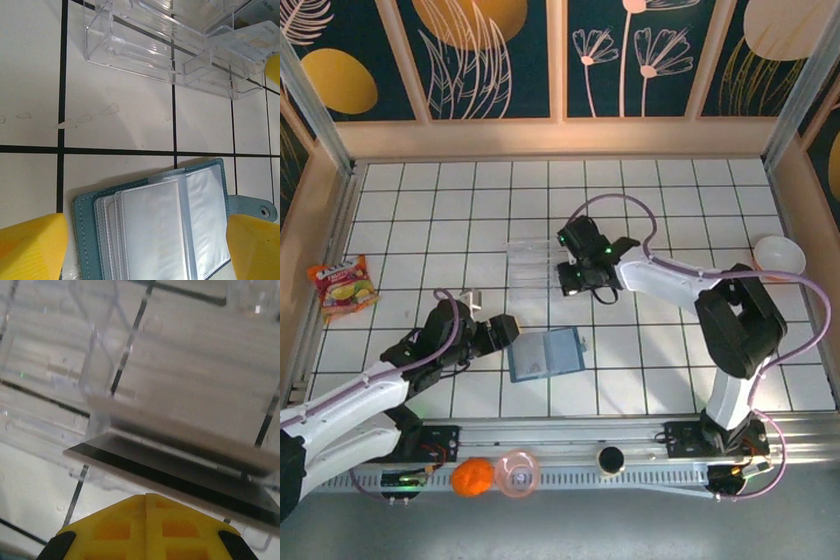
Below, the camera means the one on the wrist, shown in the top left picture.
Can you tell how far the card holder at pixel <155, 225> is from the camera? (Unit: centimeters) around 16.4 cm
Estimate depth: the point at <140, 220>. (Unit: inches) around 6.1 in
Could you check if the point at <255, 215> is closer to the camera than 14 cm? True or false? false
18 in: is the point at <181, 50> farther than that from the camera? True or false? false
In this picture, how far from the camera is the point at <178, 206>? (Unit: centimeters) around 18.0 cm
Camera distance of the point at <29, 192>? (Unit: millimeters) around 125 mm
